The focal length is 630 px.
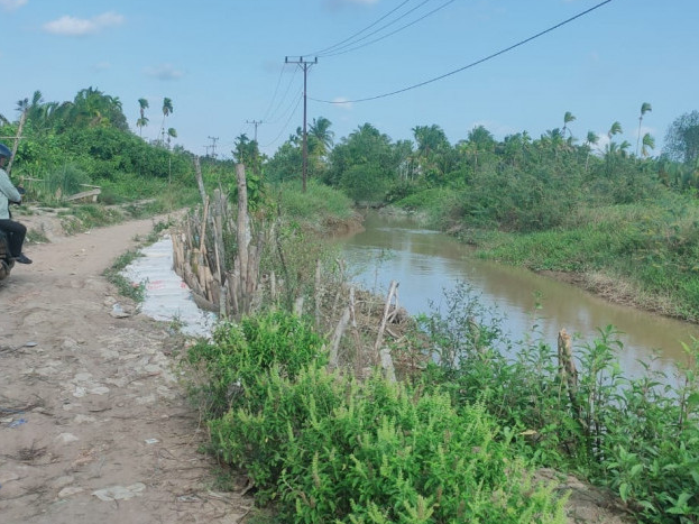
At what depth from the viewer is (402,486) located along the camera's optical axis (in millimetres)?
2127

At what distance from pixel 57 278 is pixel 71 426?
14.1ft

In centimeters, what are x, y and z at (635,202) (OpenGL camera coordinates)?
(1022, 212, -2260)

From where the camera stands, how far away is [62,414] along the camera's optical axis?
12.9 feet

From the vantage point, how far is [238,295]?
6083 millimetres

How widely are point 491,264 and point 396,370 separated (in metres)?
13.8

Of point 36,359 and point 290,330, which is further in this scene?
point 36,359

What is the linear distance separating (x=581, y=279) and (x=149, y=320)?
12739 millimetres

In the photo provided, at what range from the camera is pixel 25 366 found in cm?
466

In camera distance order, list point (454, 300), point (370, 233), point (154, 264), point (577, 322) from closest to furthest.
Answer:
point (454, 300) < point (154, 264) < point (577, 322) < point (370, 233)

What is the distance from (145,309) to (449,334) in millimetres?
3355

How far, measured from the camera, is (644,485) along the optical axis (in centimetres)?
357

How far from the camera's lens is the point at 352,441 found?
2474 mm

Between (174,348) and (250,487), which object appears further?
(174,348)

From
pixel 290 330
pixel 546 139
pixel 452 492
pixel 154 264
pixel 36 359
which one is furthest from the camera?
pixel 546 139

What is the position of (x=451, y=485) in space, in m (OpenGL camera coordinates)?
(0.35, -0.77, -2.18)

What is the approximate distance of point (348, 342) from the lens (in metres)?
5.93

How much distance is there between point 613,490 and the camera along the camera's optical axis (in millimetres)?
3628

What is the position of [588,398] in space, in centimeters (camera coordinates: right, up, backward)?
(168, -96, -443)

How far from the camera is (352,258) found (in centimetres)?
1526

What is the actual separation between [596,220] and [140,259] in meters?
14.8

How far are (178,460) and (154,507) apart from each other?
0.55 m

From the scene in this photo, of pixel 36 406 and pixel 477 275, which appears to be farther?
pixel 477 275
